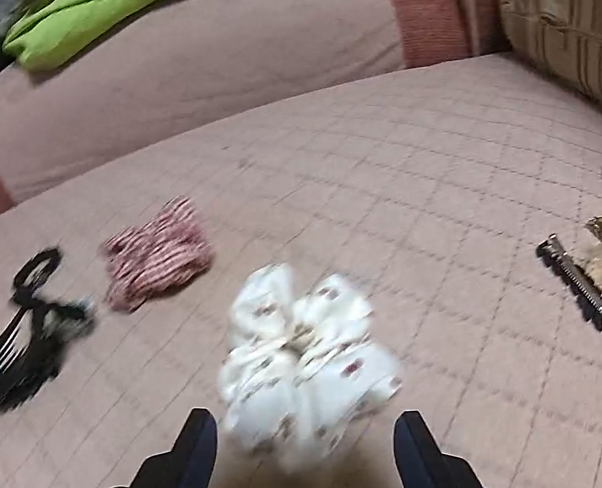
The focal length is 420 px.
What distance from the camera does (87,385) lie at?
0.756ft

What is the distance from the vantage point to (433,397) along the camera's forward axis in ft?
0.558

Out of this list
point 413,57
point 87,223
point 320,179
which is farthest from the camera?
point 413,57

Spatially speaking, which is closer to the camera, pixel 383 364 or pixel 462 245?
pixel 383 364

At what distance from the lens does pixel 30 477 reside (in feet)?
0.604

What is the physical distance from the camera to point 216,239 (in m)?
0.304

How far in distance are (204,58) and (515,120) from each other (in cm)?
37.4

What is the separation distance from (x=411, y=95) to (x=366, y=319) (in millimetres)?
322

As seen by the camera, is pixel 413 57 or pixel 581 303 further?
pixel 413 57

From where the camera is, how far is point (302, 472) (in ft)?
0.523

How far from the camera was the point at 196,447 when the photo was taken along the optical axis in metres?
0.088

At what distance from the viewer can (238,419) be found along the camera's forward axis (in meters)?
0.158

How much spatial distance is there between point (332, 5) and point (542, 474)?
1.742ft

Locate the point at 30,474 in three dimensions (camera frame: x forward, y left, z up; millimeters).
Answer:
(186, 169, -133)

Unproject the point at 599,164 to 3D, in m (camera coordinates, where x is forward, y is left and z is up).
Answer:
(0.266, -0.235, 0.074)

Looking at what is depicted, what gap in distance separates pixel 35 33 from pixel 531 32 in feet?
2.080

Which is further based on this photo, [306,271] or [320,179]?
[320,179]

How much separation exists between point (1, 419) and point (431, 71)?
0.569 meters

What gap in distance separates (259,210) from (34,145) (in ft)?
1.443

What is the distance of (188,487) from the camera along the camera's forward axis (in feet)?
0.249

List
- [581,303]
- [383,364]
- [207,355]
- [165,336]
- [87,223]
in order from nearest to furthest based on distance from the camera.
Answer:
1. [383,364]
2. [581,303]
3. [207,355]
4. [165,336]
5. [87,223]

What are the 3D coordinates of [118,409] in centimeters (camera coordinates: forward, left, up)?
(21.1, 10.7, -9.2)

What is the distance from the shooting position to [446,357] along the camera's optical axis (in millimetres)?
184
